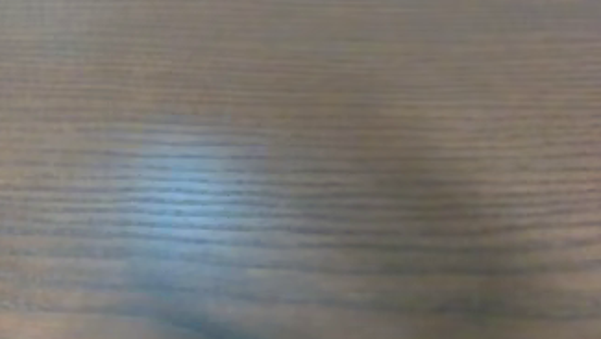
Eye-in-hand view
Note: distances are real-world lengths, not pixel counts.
Straight-line distance, pixel (555, 39) to pixel (45, 199): 24.0 cm.
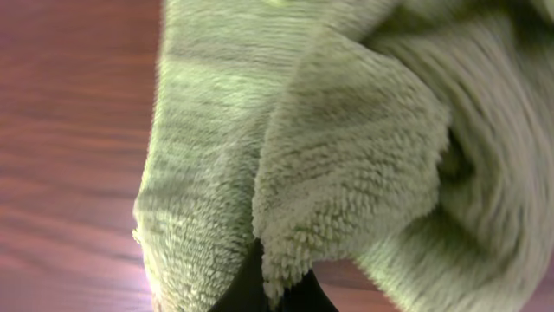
Straight-line distance, pixel (69, 119) to pixel (34, 273): 9.7 cm.
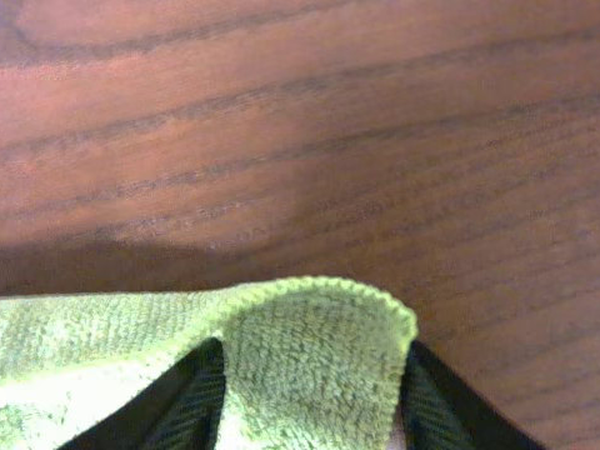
Straight-line distance, pixel (214, 270) to pixel (130, 124): 4.9 cm.
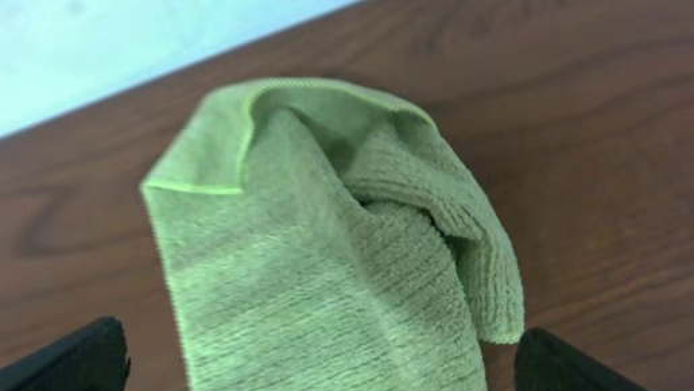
Straight-line distance, pixel (313, 147) to pixel (382, 130): 4.1 cm.
